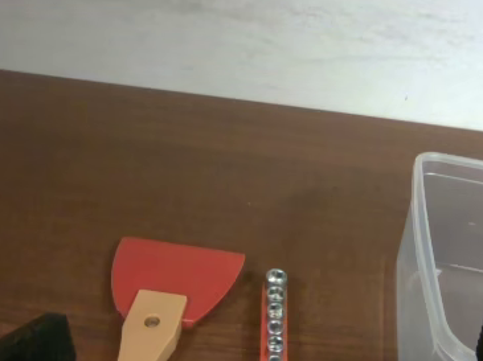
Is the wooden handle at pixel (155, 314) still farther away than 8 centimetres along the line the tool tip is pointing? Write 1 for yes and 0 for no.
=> 1
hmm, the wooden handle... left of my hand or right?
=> My answer: left.
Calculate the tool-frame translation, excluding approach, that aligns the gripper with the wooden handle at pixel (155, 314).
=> You'd move 7.9 centimetres to the left and 12.6 centimetres down.
